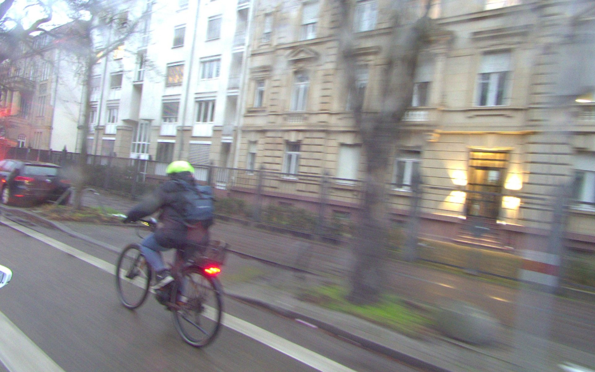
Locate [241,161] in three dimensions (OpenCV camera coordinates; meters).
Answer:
(-3.58, -2.01, 19.09)

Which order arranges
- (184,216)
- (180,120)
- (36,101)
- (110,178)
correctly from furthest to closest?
(36,101) > (180,120) > (110,178) > (184,216)

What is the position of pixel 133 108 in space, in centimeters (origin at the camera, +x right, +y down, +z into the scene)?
(-1379, -686, 2547)

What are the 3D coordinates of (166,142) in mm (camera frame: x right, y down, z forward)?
(-9917, -3742, 22987)

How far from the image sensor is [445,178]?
13.1 m

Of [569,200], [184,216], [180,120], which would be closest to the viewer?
[184,216]

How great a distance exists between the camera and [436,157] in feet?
43.6

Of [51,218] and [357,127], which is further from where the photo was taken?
[51,218]

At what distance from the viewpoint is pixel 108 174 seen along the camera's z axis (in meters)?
16.0

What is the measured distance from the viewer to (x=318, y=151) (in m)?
16.1

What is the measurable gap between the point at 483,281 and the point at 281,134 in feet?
42.1

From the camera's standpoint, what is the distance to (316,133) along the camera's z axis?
53.2 feet

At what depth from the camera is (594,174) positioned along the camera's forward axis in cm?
1077

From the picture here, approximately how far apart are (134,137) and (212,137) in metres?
10.5

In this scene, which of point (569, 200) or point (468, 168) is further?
point (468, 168)

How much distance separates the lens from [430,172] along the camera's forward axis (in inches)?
526

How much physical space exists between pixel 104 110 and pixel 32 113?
16.8 meters

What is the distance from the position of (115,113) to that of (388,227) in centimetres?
3461

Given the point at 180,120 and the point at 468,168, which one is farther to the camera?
the point at 180,120

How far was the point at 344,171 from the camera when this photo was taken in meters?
15.7

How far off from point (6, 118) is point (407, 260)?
47.3 meters

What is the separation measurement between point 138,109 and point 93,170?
10.8 metres

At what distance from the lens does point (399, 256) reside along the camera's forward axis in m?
8.02
